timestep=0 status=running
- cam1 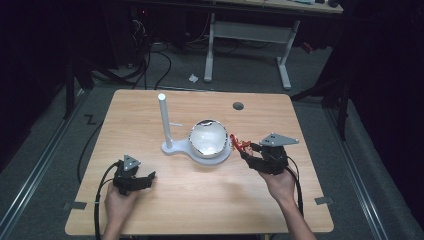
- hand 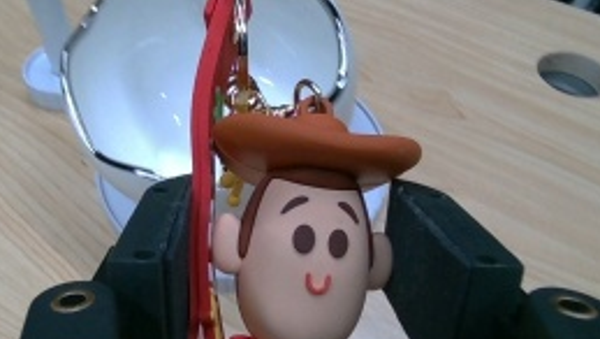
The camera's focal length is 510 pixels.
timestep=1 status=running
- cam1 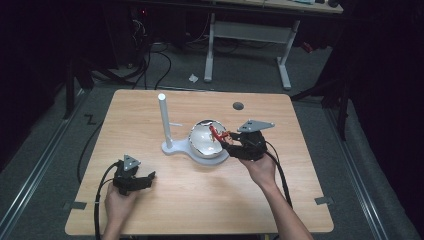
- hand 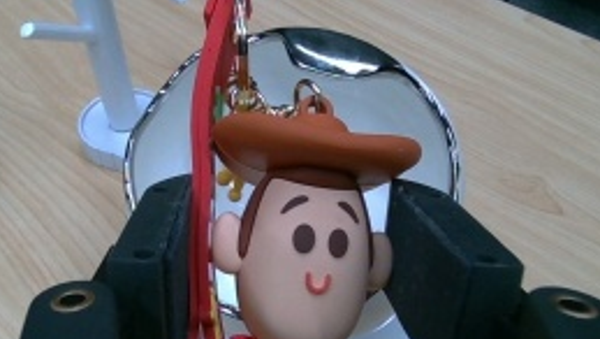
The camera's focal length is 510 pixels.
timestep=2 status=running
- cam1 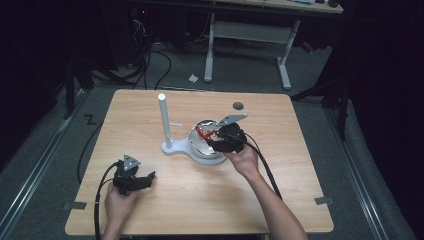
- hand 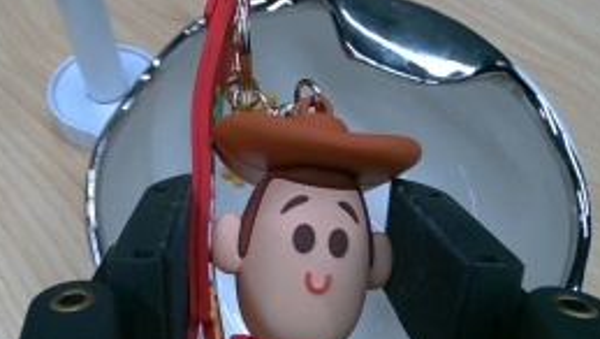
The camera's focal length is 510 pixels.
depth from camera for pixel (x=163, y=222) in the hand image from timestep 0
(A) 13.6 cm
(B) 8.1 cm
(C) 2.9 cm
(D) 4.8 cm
(B) 8.1 cm

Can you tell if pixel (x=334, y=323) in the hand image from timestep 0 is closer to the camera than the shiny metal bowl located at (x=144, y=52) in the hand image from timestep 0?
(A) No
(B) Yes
(B) Yes

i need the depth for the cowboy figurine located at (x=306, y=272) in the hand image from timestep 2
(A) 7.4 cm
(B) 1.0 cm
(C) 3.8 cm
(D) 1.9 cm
(A) 7.4 cm

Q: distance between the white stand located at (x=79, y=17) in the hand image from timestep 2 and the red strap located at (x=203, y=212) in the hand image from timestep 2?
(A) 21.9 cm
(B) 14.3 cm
(B) 14.3 cm

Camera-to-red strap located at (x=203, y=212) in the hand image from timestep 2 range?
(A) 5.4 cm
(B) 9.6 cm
(B) 9.6 cm

